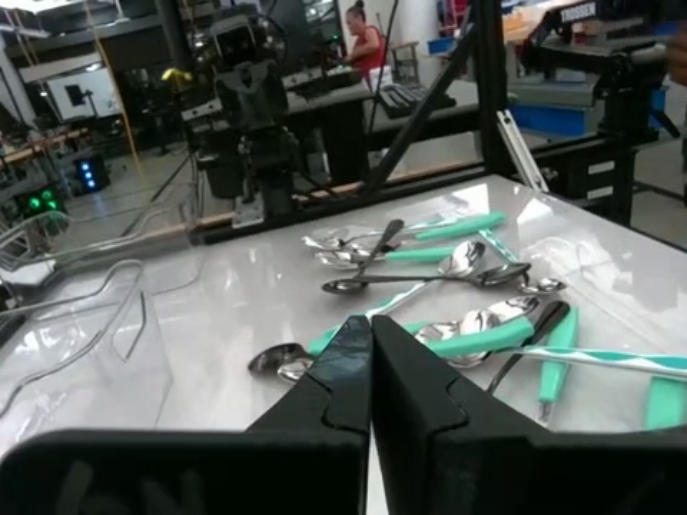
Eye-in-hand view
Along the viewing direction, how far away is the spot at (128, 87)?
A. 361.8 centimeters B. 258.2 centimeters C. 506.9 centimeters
A
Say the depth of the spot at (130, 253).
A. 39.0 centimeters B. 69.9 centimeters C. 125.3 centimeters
B
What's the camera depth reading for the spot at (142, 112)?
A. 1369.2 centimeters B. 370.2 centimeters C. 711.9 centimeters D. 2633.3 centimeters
B
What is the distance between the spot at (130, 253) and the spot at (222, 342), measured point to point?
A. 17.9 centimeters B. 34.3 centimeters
B
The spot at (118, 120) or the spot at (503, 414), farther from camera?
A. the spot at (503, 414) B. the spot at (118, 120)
B
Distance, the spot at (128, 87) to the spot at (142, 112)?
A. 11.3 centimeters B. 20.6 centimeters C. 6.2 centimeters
B
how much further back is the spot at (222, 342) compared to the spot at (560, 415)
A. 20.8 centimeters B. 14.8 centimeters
B
